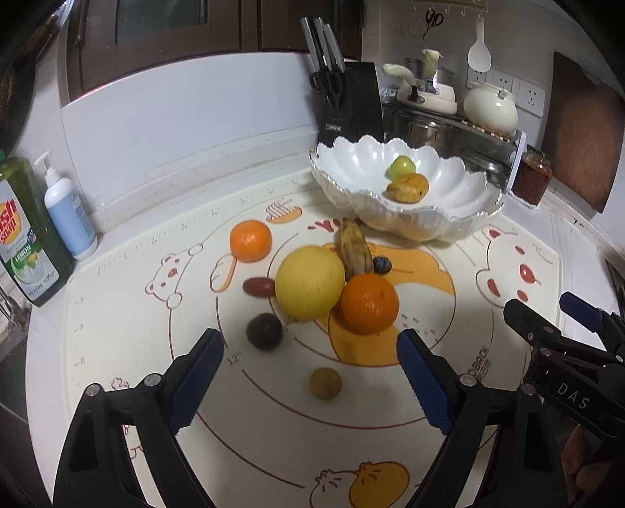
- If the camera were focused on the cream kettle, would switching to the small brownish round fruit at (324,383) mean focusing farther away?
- No
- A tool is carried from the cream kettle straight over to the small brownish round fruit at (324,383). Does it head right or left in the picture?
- Left
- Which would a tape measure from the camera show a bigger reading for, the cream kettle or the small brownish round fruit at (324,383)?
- The cream kettle
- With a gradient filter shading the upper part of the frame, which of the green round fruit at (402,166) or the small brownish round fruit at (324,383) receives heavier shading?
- The green round fruit
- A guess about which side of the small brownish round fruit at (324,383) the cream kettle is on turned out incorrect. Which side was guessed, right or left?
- Left
